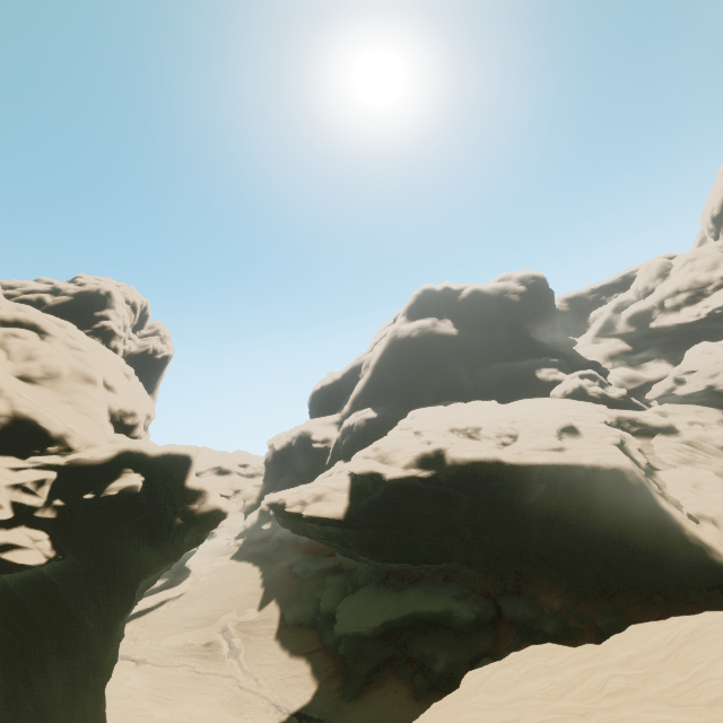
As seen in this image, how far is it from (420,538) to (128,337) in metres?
53.8

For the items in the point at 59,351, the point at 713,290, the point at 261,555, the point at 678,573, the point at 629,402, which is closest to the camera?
the point at 678,573

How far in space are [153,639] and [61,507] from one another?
107ft

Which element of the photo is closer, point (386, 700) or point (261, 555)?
point (386, 700)

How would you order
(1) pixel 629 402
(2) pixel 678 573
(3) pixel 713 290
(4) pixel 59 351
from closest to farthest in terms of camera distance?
1. (2) pixel 678 573
2. (4) pixel 59 351
3. (1) pixel 629 402
4. (3) pixel 713 290

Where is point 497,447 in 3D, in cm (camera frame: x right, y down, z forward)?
(1209, 767, 3209)

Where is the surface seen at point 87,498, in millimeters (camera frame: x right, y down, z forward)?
(-14908, 7469, 19672)

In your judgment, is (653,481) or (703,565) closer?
(703,565)

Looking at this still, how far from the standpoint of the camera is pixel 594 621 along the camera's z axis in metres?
24.2

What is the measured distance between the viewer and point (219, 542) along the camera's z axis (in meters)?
69.9

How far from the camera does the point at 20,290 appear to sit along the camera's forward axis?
45.2 metres

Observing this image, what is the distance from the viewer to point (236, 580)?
50469mm

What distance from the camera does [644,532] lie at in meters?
23.7

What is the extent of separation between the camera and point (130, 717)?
27.6m

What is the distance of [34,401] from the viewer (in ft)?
76.1

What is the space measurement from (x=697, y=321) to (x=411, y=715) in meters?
78.7

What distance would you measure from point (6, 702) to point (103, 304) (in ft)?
153

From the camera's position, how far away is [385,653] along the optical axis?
31969mm

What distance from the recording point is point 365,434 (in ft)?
194

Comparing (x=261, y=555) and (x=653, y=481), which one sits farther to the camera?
(x=261, y=555)

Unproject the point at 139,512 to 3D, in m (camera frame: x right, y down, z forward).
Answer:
(-12.71, 8.64, 20.70)

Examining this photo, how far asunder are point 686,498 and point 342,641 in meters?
32.2

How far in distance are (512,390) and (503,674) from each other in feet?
166
